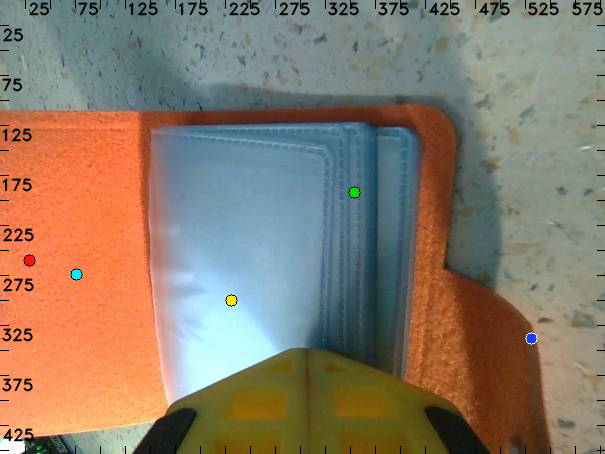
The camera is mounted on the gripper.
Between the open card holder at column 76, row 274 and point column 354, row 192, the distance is 3.8 inches.
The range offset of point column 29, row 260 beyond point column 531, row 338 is 1.9 inches.
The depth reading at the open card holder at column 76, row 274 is 4.7 inches.
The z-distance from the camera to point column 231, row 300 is 4.2 inches.
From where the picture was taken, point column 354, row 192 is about 3.0 inches away.
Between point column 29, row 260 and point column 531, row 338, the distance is 5.3 inches.
